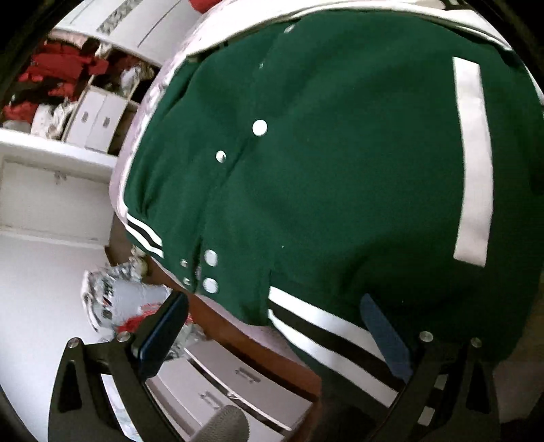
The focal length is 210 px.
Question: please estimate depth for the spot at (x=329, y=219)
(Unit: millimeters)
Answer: It's about 115 millimetres away.

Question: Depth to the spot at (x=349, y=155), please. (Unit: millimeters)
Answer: Approximately 109 millimetres.

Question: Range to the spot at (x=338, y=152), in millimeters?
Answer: It's 112 millimetres away.

